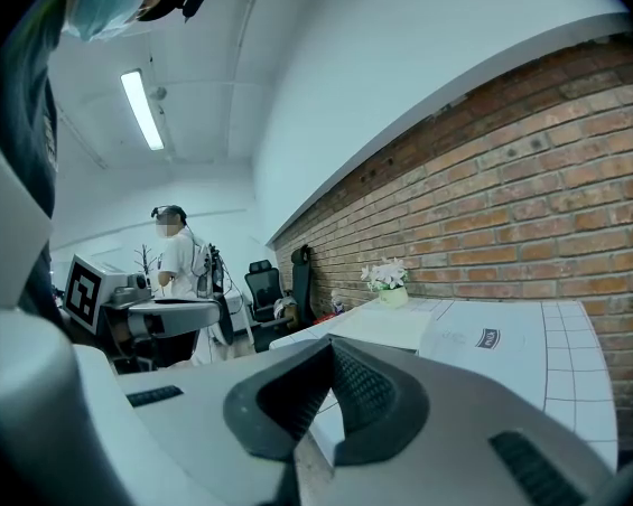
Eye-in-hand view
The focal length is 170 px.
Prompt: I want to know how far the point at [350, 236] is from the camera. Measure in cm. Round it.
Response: I'd say 104 centimetres.

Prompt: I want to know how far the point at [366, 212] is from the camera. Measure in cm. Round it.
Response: I'd say 88 centimetres.

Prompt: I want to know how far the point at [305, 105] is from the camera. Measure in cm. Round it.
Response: I'd say 99 centimetres.

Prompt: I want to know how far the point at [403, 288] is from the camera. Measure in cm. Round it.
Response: I'd say 64 centimetres.

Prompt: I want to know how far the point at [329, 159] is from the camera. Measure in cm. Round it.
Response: I'd say 86 centimetres.

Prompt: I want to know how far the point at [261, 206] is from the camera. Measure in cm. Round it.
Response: I'd say 262 centimetres.

